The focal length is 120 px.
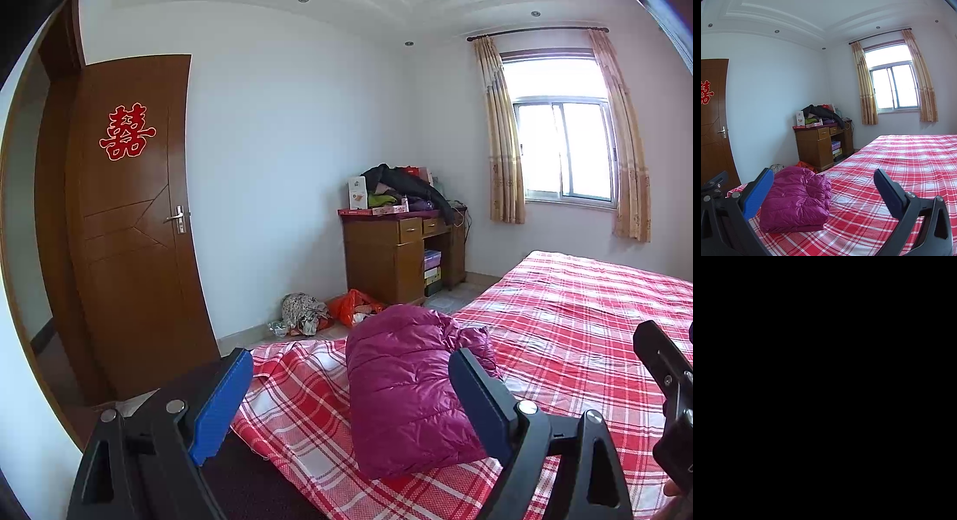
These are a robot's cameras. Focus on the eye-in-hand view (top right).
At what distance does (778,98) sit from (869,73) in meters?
1.917

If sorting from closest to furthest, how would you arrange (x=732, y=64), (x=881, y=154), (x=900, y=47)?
(x=881, y=154) → (x=732, y=64) → (x=900, y=47)

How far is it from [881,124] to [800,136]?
157.9 centimetres

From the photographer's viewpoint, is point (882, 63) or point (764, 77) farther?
point (882, 63)

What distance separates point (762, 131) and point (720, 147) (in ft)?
2.416

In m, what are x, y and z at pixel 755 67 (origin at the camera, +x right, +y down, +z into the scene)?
(-1.195, -1.025, 1.520)

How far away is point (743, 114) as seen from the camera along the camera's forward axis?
1.431 meters

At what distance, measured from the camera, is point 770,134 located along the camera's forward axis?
176.2cm

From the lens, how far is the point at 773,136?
1800 mm

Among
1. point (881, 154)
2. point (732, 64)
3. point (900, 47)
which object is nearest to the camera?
point (881, 154)

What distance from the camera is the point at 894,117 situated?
205.3 cm

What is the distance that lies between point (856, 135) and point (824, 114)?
0.927 meters

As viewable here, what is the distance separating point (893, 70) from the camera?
194.8 centimetres

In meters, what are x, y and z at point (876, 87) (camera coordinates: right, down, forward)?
(0.993, -0.849, 2.269)

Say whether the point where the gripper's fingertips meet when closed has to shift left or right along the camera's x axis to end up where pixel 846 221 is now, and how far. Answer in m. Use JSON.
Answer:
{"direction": "right", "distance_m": 0.061}

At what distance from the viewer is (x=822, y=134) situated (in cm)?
189.4

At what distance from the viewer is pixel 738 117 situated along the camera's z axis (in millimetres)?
1367

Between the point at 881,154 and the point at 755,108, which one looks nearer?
the point at 881,154

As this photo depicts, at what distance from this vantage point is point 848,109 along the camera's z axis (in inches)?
103.75

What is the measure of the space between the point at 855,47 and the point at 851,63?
402mm

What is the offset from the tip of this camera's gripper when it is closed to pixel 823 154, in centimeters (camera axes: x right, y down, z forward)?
(-7.7, 37.9, 176.7)

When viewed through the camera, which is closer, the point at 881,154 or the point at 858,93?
the point at 881,154

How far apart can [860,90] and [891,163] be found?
1957 mm

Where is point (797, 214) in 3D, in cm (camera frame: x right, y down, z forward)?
(-7.2, 20.0, 21.8)

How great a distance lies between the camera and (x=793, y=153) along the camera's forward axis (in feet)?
6.788

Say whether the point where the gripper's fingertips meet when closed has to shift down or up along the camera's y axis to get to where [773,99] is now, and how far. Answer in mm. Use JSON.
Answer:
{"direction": "up", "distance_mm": 526}

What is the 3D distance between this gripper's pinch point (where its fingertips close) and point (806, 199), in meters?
0.208
